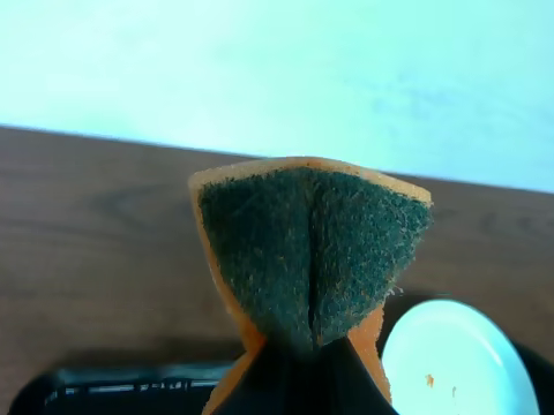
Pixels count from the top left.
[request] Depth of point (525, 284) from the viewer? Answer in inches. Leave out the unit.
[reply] 21
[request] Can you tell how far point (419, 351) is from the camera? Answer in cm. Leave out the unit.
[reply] 38
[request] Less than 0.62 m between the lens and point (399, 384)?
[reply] yep
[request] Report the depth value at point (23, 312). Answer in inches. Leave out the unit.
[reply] 13
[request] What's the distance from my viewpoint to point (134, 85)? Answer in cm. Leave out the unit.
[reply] 41
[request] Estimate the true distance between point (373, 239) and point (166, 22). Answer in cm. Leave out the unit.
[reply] 36
